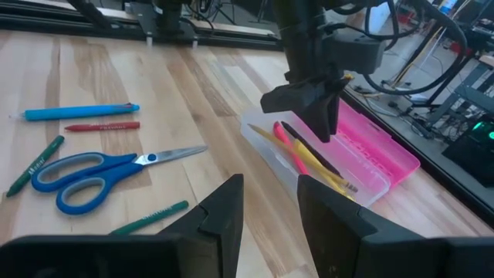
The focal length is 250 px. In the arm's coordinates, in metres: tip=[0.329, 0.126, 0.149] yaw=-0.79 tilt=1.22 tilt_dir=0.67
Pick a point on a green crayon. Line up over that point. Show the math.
Green crayon: at (18, 185)
Where the gripper would land: below the image
Error right in the image ≈ -0.196 m
Error up in the image ≈ 0.083 m
Image right, in the arm's axes = (cos(yaw), sin(yaw)) = (cos(-0.79), sin(-0.79)) = (0.704, -0.710)
Image up, in the arm's axes = (-sin(yaw), cos(yaw)) = (0.710, 0.704)
Move = error right × image right + error up × image up = -0.196 × (0.704, -0.710) + 0.083 × (0.710, 0.704) = (-0.079, 0.198) m
Target = tip + move = (0.329, 0.126) + (-0.079, 0.198) = (0.250, 0.324) m
Length of the move = √((-0.079)² + 0.198²) = 0.213 m
Lined up before moving (within 0.02 m)? 0.213 ≥ 0.02, so no
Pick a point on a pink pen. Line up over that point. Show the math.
Pink pen: at (280, 134)
Where the gripper would land: below the image
Error right in the image ≈ 0.094 m
Error up in the image ≈ 0.250 m
Image right, in the arm's axes = (cos(yaw), sin(yaw)) = (cos(-0.79), sin(-0.79)) = (0.704, -0.710)
Image up, in the arm's axes = (-sin(yaw), cos(yaw)) = (0.710, 0.704)
Move = error right × image right + error up × image up = 0.094 × (0.704, -0.710) + 0.250 × (0.710, 0.704) = (0.244, 0.109) m
Target = tip + move = (0.329, 0.126) + (0.244, 0.109) = (0.573, 0.235) m
Length of the move = √(0.244² + 0.109²) = 0.267 m
Lined up before moving (within 0.02 m)? 0.267 ≥ 0.02, so no
